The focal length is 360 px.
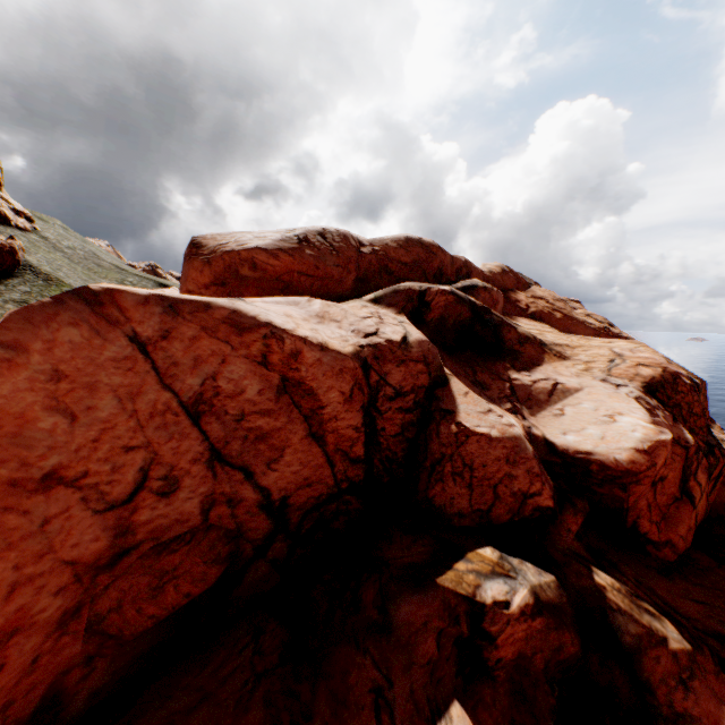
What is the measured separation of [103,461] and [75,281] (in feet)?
168

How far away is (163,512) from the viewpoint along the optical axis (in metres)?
11.4

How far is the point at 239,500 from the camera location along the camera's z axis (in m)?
13.2

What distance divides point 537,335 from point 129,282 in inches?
2663

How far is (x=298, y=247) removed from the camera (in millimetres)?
23578

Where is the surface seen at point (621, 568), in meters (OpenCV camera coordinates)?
(10.18, 8.09, 14.26)

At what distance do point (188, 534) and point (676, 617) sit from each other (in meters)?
17.0

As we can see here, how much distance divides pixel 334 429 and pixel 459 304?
11505 millimetres

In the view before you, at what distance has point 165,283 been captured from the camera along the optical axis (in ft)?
233

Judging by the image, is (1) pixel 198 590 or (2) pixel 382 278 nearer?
(1) pixel 198 590

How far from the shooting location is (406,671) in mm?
10234

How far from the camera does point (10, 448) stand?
8961 mm

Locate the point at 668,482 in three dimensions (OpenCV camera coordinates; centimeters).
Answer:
(1388, 541, 1642)

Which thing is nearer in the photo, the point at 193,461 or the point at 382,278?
the point at 193,461

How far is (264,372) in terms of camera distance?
13.9m

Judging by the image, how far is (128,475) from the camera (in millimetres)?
10766

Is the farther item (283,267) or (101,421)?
(283,267)

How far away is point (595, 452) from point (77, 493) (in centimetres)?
1837

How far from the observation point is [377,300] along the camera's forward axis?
882 inches

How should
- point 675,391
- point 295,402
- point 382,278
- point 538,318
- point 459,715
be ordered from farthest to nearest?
point 538,318, point 382,278, point 675,391, point 295,402, point 459,715

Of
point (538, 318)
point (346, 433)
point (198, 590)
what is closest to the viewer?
point (198, 590)

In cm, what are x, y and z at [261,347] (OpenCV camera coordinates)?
(-386, -58, 1380)

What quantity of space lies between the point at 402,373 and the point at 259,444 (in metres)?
7.02
